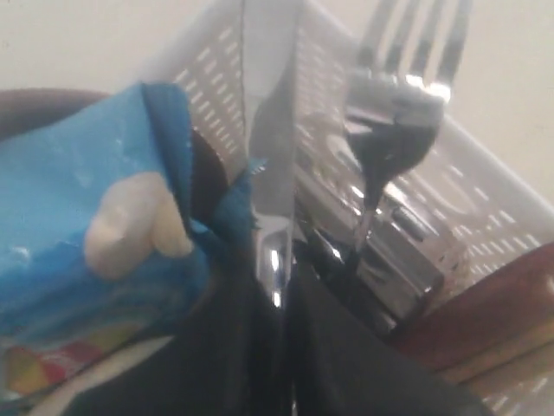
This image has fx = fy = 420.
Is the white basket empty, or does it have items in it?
The basket has items in it.
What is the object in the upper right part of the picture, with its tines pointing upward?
It is a fork.
The surface at 332,189 is less than 26 centimetres from camera, true? Answer yes or no.
Yes
Which lies at the greater depth: the surface at 230,371 or the surface at 387,312?
The surface at 387,312
Let me know whether the surface at 31,26 is farther from the camera than 50 centimetres. Answer yes or no.
No
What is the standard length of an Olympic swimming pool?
An Olympic swimming pool is 50 metres long.
Quick one: depth of the point near 407,261? Roughly is fine.
14 centimetres
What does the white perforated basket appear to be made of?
The basket appears to be made of plastic.
